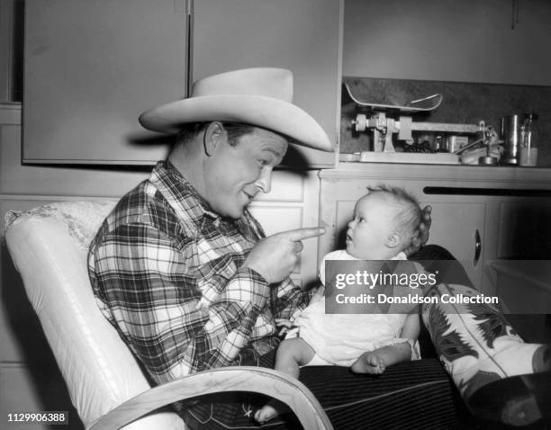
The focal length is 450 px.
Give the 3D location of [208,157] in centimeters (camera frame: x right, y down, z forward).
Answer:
(-14, -12, 97)

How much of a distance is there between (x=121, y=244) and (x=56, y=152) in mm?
847

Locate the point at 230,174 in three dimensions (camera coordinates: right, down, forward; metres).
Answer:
(-0.10, -0.08, 0.96)

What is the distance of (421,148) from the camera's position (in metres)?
1.86

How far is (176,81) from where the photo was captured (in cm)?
146

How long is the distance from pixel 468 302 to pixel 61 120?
129 centimetres

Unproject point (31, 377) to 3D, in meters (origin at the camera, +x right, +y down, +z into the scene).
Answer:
(-0.83, 0.56, 1.55)

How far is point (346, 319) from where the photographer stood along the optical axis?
0.97 m

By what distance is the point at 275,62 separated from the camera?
1.46 meters

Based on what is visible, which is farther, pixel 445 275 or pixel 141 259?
pixel 445 275

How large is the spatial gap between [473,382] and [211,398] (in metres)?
0.45

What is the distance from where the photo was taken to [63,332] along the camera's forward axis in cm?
77

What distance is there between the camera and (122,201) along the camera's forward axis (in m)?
0.86

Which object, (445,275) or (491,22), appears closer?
(445,275)

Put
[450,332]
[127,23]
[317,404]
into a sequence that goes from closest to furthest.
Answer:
[317,404]
[450,332]
[127,23]

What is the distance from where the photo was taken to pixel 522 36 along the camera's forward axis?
6.85ft

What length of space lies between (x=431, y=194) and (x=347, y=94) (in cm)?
72

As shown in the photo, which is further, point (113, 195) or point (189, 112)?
point (113, 195)

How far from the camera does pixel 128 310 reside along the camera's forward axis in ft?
2.55

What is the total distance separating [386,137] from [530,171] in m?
0.51

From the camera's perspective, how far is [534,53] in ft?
6.88

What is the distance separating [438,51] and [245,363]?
1.78 m

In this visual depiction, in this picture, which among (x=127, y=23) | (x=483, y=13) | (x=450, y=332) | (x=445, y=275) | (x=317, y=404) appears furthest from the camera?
(x=483, y=13)
